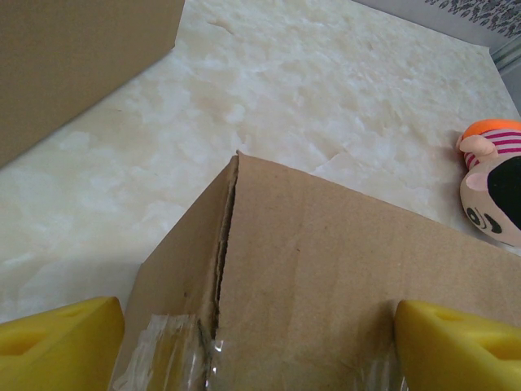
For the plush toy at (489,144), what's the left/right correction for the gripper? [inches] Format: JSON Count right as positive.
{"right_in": 11.0}
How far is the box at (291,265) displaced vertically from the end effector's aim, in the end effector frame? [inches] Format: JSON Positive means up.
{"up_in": 0.6}
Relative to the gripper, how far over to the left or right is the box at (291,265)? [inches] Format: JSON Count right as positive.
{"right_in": 0.4}
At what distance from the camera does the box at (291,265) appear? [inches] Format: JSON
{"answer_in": 3.5}
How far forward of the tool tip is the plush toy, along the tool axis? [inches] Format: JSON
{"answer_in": 12.0}
